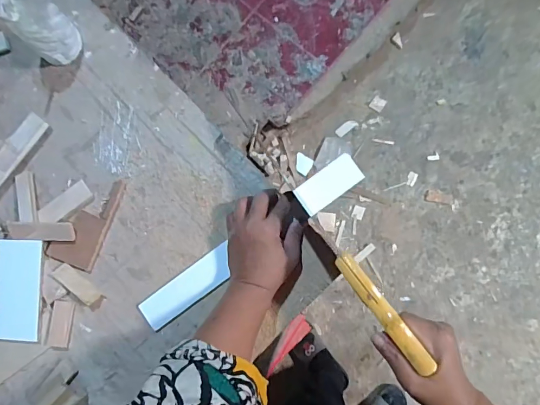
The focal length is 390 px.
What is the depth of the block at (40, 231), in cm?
53.2
